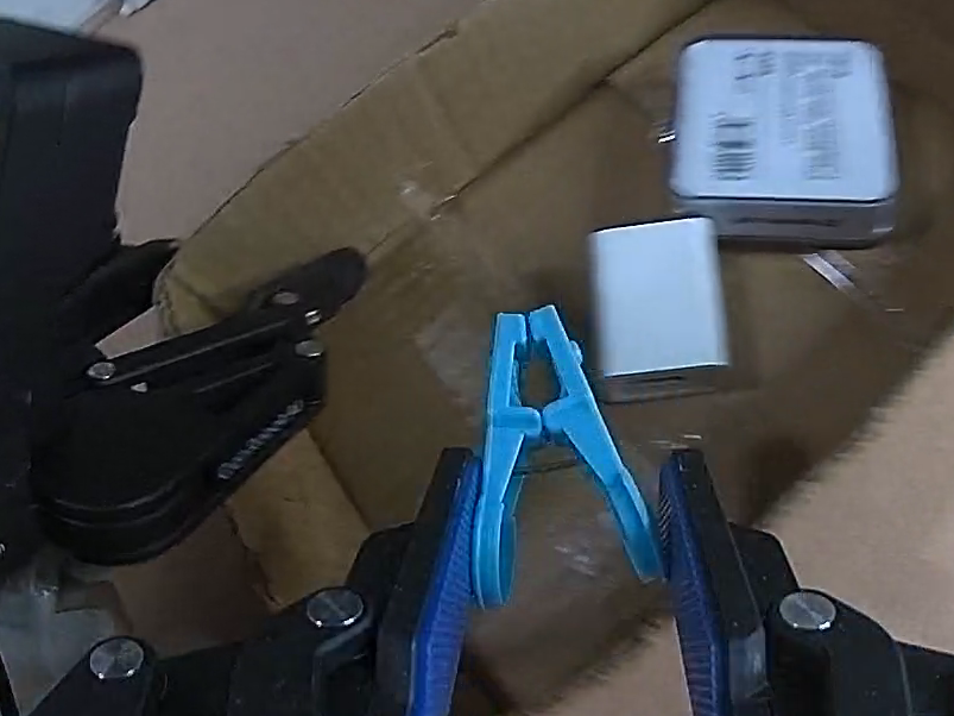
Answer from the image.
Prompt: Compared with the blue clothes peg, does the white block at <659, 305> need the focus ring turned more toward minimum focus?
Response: no

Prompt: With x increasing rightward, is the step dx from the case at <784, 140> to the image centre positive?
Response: no

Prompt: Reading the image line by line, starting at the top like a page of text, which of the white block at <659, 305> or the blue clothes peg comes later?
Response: the blue clothes peg

